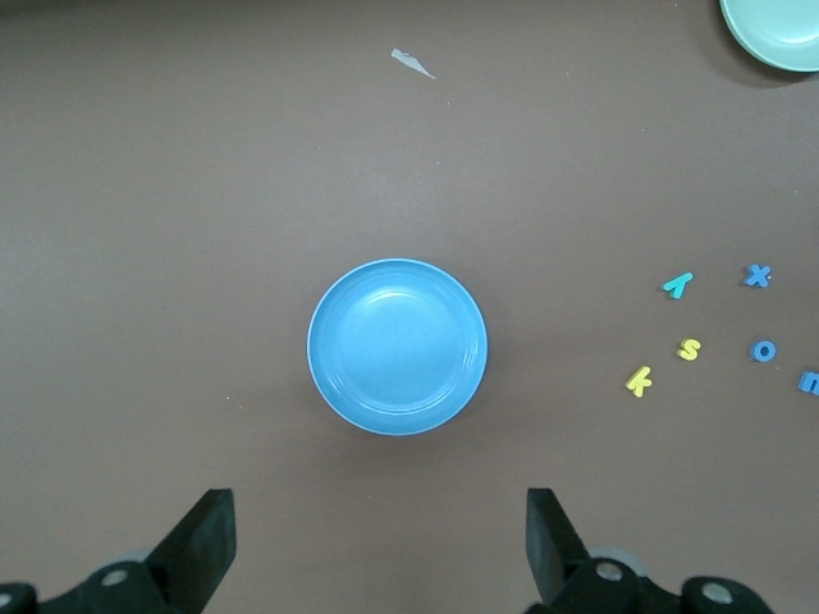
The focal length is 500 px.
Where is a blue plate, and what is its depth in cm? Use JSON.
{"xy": [397, 338], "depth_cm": 56.1}
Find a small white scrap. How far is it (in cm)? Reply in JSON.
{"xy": [405, 58], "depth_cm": 53.7}
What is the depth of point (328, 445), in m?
0.58
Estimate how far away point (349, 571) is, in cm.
59.4
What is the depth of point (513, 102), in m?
0.54
